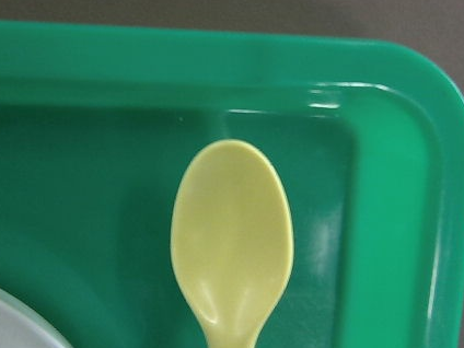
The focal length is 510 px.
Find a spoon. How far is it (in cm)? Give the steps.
Position in the image: (231, 218)
Edge pixels: (172, 259), (291, 259)
Size in the image = 291 - 172 = 119 px
True size: about 3.4 cm
Depth = focal length * true size / size in the image = 510 * 3.4 / 119 = 14.6 cm
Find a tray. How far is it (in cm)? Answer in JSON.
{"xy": [16, 152], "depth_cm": 16.4}
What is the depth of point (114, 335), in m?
0.176
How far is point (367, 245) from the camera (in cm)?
17.9
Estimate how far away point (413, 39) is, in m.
0.182
